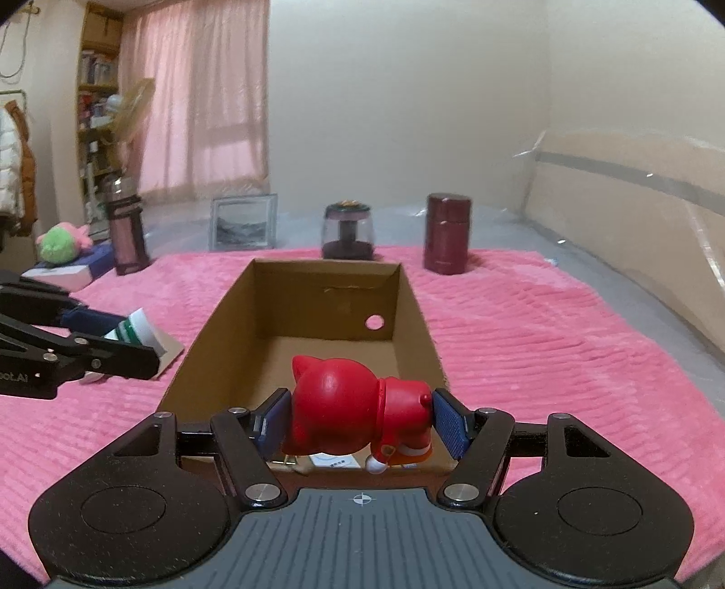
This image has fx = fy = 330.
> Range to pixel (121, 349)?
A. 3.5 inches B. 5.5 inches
B
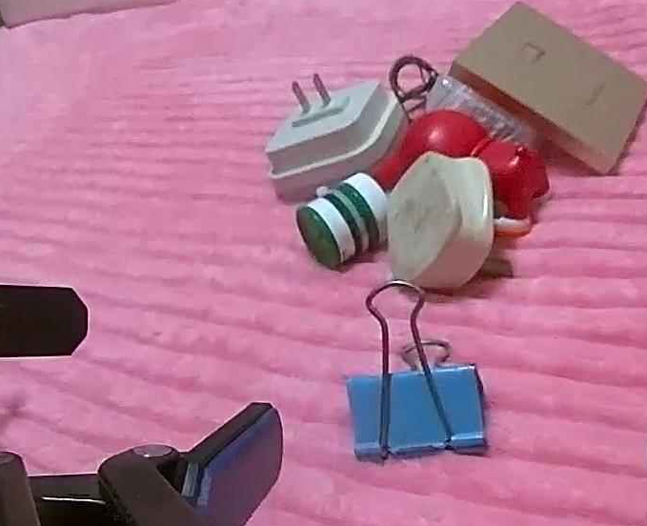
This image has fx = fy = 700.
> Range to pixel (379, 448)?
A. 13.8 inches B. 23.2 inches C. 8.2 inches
C
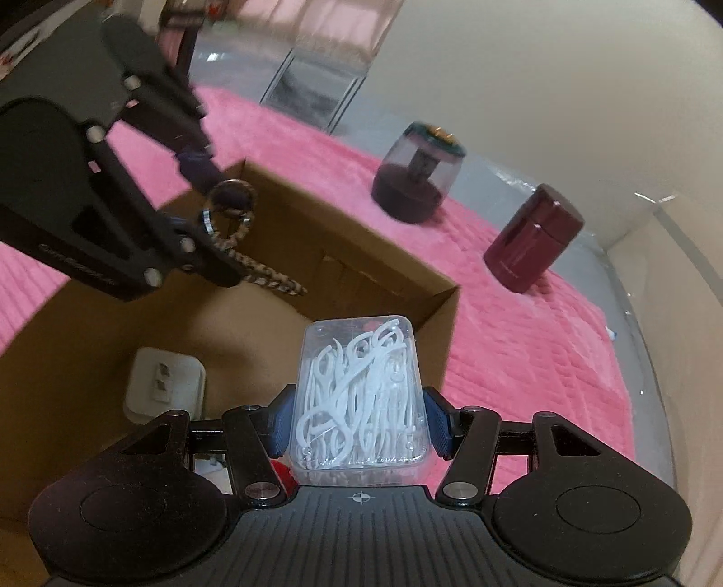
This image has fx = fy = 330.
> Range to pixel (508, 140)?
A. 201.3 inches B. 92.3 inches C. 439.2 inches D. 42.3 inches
D
